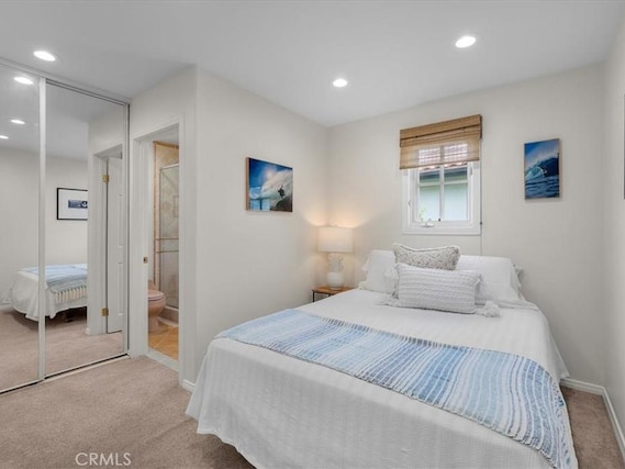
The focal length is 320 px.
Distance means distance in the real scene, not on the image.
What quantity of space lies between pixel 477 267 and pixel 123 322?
10.8ft

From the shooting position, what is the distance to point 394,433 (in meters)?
1.18

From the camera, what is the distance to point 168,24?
198 cm

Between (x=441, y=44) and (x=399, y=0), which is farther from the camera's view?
(x=441, y=44)

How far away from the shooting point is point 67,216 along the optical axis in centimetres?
274

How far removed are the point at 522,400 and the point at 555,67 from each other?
263 centimetres

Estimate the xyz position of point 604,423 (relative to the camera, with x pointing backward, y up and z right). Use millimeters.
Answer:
(-2163, -1221, 1884)

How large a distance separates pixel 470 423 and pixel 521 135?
8.60 ft

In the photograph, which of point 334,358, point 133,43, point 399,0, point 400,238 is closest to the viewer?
point 334,358

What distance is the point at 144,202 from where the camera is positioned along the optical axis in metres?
3.05

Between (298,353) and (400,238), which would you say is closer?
(298,353)

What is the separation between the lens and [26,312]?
8.19 ft

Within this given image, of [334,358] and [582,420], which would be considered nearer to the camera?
[334,358]

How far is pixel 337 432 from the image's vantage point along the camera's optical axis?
130 cm

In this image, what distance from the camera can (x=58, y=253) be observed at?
2.67 meters

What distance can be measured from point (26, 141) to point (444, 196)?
369 cm

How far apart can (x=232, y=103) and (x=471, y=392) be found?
2.64 m

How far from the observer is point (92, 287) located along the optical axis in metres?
3.08

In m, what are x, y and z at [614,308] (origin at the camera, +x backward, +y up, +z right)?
(-2.15, -0.47, 1.93)

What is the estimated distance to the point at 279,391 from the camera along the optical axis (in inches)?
58.6

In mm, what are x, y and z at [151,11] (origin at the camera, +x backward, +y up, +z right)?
(-1854, 1300, -943)

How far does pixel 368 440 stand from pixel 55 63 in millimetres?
3202

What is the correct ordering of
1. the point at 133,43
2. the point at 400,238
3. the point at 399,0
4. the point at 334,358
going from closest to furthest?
the point at 334,358
the point at 399,0
the point at 133,43
the point at 400,238
